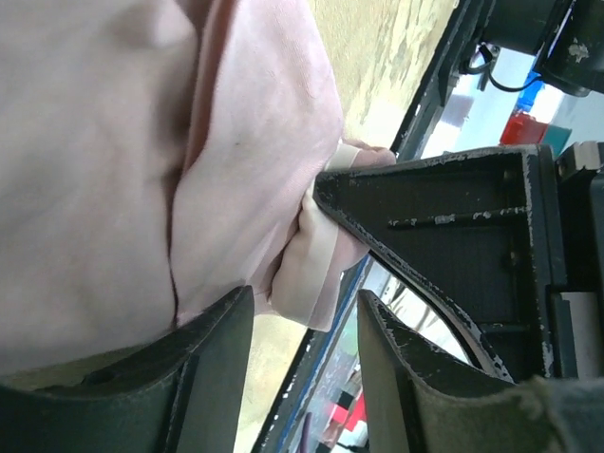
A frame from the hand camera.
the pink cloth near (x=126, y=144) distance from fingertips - 0.09 m
